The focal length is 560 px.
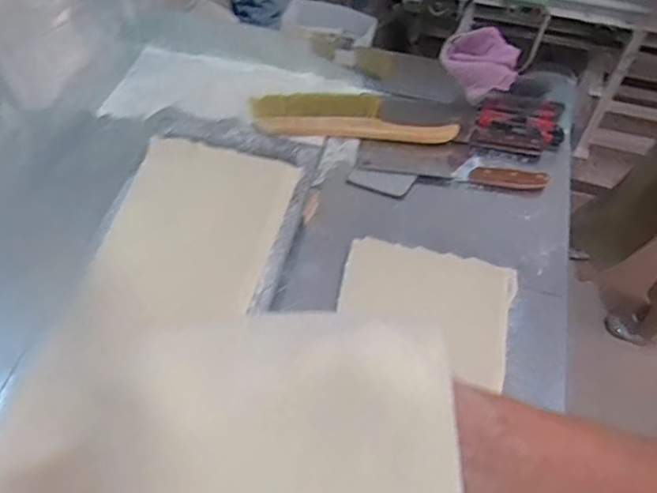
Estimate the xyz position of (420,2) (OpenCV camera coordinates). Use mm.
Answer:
(285, -754, 1719)

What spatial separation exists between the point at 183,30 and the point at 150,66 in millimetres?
93

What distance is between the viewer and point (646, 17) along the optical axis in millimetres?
1610

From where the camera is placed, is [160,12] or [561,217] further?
[160,12]

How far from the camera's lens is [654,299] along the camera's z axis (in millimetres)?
1727

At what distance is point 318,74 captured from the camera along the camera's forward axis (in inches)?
40.71

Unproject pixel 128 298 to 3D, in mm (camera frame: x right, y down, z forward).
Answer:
(-248, 64, 687)

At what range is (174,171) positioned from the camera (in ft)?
2.732

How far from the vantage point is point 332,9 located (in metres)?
1.000

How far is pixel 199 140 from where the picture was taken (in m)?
0.883

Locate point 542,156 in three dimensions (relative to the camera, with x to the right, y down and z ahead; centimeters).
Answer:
(36.9, -15.6, 95.6)

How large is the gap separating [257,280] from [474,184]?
40.3 centimetres

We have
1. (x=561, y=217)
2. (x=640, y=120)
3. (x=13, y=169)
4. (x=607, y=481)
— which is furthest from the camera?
(x=640, y=120)

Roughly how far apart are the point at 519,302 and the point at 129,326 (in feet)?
1.691

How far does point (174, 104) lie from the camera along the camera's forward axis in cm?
101.5

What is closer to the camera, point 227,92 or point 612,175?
point 227,92

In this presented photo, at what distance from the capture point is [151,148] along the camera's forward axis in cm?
86.1

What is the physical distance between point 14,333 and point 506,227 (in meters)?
0.724

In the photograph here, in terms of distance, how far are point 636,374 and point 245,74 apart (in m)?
1.669

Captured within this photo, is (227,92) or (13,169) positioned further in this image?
(227,92)

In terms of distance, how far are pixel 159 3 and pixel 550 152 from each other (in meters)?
0.781

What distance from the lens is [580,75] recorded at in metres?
1.964

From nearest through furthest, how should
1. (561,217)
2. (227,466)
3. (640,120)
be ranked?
(227,466) < (561,217) < (640,120)
